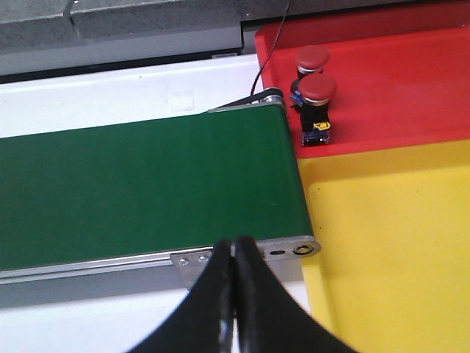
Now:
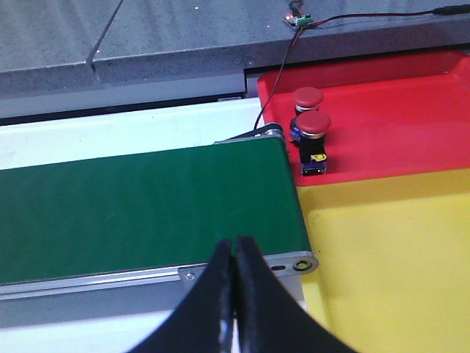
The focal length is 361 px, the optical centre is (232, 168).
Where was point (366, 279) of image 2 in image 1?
[368, 258]
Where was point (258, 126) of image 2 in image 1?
[256, 90]
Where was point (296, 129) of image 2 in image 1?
[297, 92]
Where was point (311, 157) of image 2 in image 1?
[314, 125]
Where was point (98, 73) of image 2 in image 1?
[78, 27]
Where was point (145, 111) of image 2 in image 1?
[132, 69]
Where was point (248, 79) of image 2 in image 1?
[245, 32]
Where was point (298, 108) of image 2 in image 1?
[300, 69]
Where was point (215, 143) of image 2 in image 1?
[209, 110]
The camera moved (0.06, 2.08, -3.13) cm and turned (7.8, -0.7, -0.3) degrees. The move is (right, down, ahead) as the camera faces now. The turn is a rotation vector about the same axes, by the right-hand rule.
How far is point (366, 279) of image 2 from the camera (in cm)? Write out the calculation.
Match in image 1: (368, 258)
Lens distortion: small
With the camera's turn undone = (368, 258) rotated by (-7.8, 0.7, 0.3) degrees = (379, 314)
Shift in y = 314 − 279 = 35 px
Pixels from centre = 314 − 168 = 146 px
Depth = (focal length × move down − pixels from centre × move ahead) ÷ shift = (361 × 2.08 − 146 × (-3.13)) ÷ 35 = (750.88 − (-456.98)) ÷ 35 = 1207.86 ÷ 35 = 34.5 cm
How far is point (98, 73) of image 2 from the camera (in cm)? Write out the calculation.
Match in image 1: (78, 27)
Lens distortion: small
With the camera's turn undone = (78, 27) rotated by (-7.8, 0.7, 0.3) degrees = (90, 81)
Shift in x = 90 − 98 = -8 px, too small to triangulate
Depth ≈ 54.1 cm
